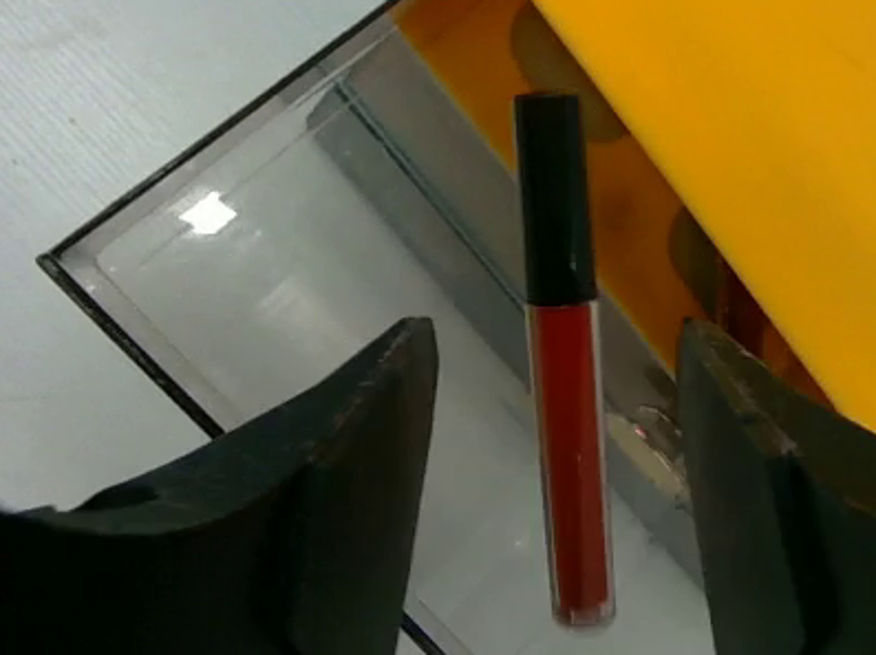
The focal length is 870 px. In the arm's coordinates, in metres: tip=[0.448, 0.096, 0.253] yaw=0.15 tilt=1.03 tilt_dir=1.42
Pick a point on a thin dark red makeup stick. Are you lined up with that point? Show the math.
Thin dark red makeup stick: pixel (563, 290)
Spot straight below the gripper: (553, 336)
Gap right in the image ≈ 0.000 m
Gap up in the image ≈ 0.007 m
Image right, in the arm's axes = (cos(yaw), sin(yaw)) = (cos(0.15), sin(0.15)) = (0.989, 0.149)
Image up, in the arm's axes = (-sin(yaw), cos(yaw)) = (-0.149, 0.989)
Move = gap right · image right + gap up · image up = 0.000 · (0.989, 0.149) + 0.007 · (-0.149, 0.989) = (-0.001, 0.007) m
New position = tip + move = (0.448, 0.096) + (-0.001, 0.007) = (0.447, 0.103) m
Distance to move = √((-0.001)² + 0.007²) = 0.007 m
Lined up (within 0.02 m)? 0.007 < 0.02, so yes
